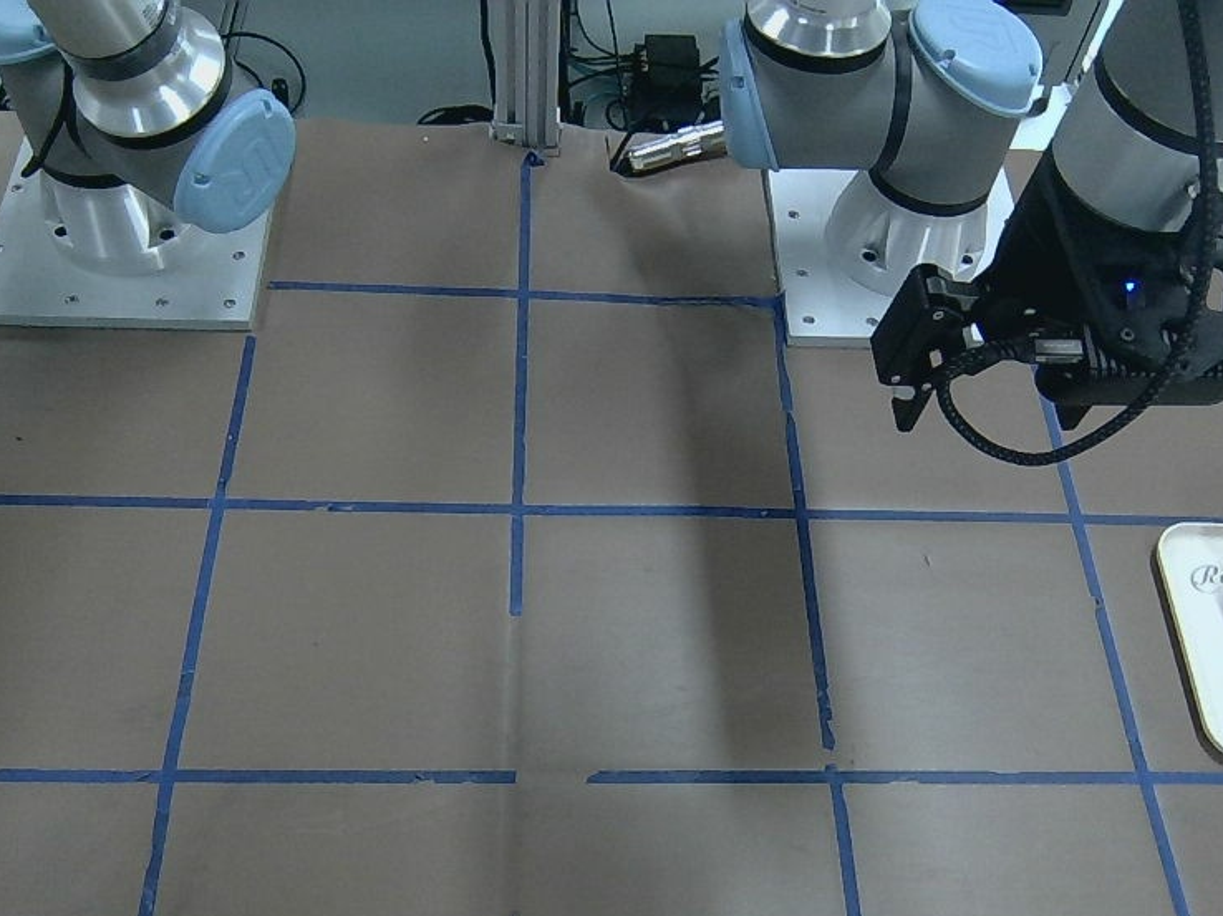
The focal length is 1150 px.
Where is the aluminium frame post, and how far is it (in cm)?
(527, 33), 109.0 cm
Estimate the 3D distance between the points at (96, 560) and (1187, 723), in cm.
87.2
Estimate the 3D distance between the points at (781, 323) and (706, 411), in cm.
12.8
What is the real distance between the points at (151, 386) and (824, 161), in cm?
61.4
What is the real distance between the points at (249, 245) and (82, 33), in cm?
32.7
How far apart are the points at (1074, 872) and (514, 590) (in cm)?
47.1
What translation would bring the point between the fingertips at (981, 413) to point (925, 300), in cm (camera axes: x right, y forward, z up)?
-5.8, -9.8, 3.5
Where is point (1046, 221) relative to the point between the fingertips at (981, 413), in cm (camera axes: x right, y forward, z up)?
-2.1, -14.7, 5.6
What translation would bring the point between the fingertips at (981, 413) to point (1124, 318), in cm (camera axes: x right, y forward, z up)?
-0.3, -17.9, 0.7
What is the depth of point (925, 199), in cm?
101.7
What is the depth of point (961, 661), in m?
0.92
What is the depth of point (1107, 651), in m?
0.93
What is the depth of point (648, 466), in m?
1.00
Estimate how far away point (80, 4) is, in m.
0.74
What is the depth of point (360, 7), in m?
2.35
